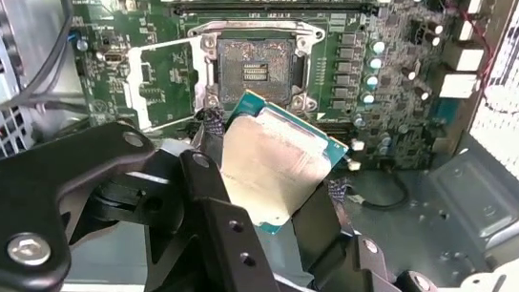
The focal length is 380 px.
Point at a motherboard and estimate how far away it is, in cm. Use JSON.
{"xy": [365, 51], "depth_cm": 28.8}
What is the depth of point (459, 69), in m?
0.268
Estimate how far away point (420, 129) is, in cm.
32.6
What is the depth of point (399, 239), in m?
0.277
